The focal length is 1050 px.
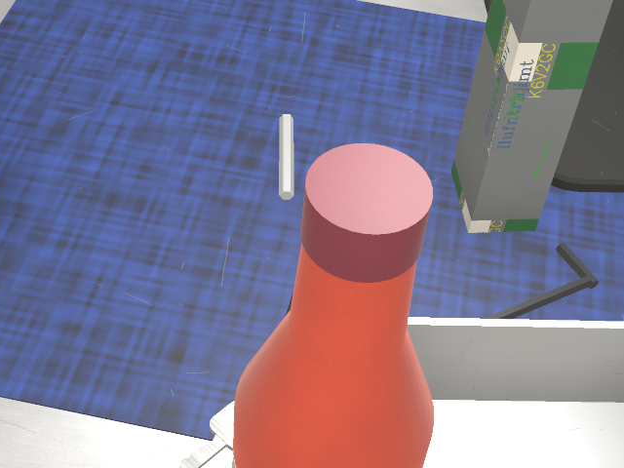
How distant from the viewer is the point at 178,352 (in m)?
0.489

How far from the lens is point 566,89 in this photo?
1.589 feet

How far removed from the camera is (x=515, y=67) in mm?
471

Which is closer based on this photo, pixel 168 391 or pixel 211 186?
pixel 168 391

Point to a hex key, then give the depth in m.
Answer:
(557, 292), 0.523 m

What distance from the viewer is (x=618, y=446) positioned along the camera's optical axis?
1.535 feet

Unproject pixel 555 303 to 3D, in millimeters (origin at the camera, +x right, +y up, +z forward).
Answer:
(122, -35, 525)

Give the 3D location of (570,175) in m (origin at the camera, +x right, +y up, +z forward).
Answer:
(0.142, 0.032, 0.575)

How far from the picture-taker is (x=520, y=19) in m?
0.459

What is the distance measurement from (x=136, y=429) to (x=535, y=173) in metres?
0.231

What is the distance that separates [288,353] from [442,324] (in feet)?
0.546

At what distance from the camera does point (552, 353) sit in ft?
1.487

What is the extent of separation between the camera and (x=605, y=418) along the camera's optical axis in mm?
477

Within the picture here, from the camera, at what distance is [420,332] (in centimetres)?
44.0

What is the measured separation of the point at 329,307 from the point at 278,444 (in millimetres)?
54

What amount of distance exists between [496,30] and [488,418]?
180mm
